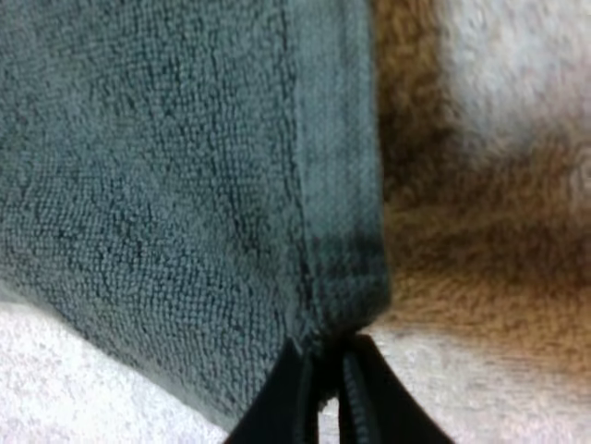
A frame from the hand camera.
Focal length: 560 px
pixel (407, 320) depth estimate: 14.8 cm.
farther one between the towel @ (167, 185) and pixel (116, 352): Pixel (116, 352).
pixel (203, 51) camera distance: 12.8 cm.
sensor-to-pixel (444, 104) distance: 12.1 cm.
camera range to pixel (135, 411): 22.9 cm.
estimated 3D distance, pixel (444, 104) to the towel @ (167, 185): 7.4 cm.
dist pixel (203, 51) to pixel (515, 385): 11.0 cm.
Distance (pixel (135, 411), pixel (6, 124)): 12.2 cm.
